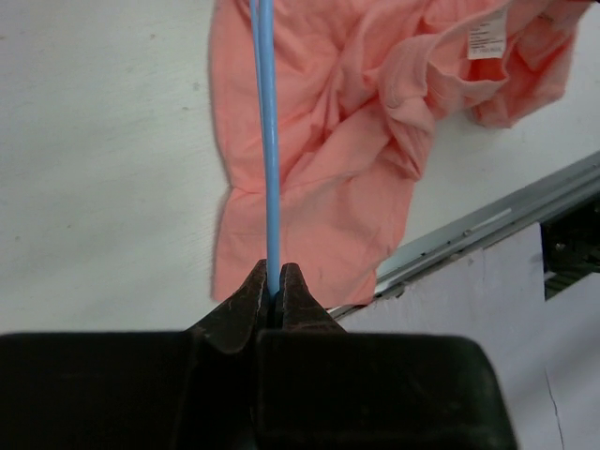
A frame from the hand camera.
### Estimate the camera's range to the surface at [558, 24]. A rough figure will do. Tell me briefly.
Close to 28 cm.

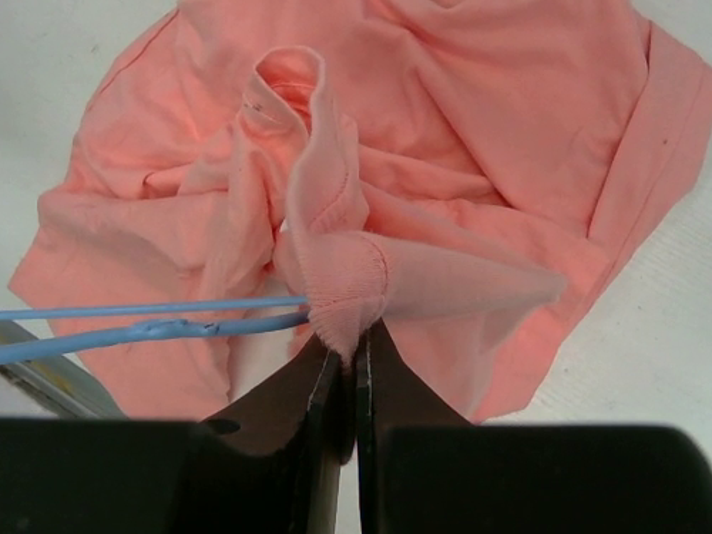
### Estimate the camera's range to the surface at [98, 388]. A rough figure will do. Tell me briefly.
Close to 41 cm.

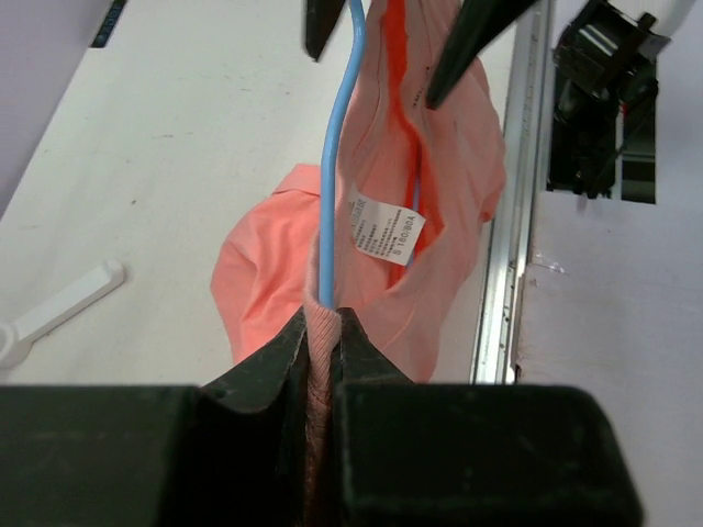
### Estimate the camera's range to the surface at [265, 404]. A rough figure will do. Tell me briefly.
Close to 7 cm.

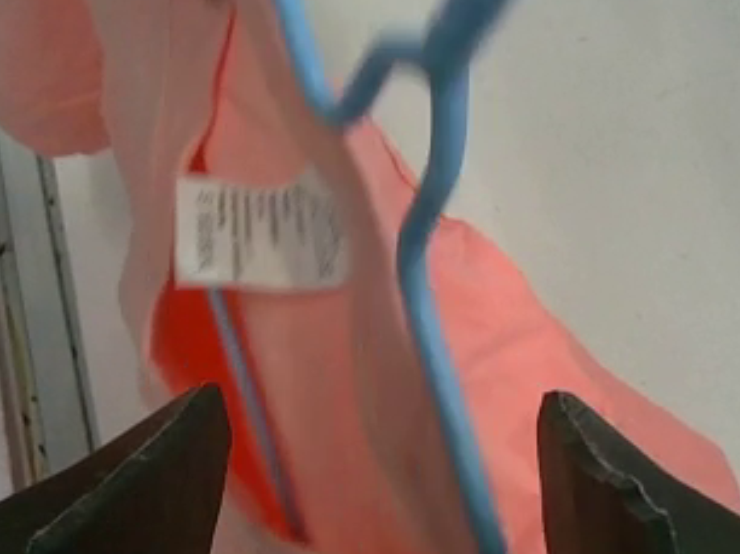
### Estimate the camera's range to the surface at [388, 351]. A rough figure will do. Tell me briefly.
Close to 16 cm.

